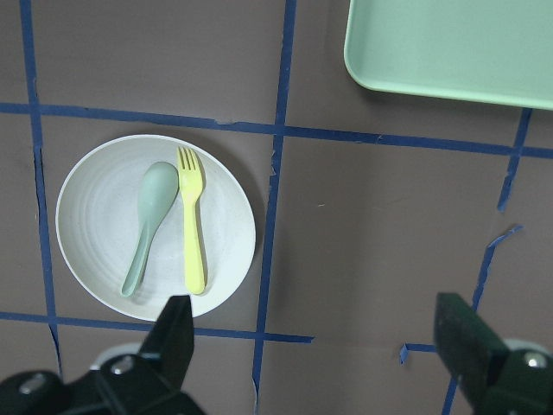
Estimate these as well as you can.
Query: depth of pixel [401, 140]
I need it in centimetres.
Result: That's 40.1 centimetres.
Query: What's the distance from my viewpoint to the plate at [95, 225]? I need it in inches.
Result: 16.5 inches or so.
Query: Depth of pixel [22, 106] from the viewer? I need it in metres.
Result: Roughly 0.390 metres from the viewpoint.
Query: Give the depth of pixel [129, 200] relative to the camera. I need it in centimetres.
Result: The depth is 41.8 centimetres.
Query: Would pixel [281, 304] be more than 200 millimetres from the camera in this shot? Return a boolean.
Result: True
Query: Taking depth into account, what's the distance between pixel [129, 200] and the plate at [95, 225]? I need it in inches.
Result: I'd say 1.7 inches.
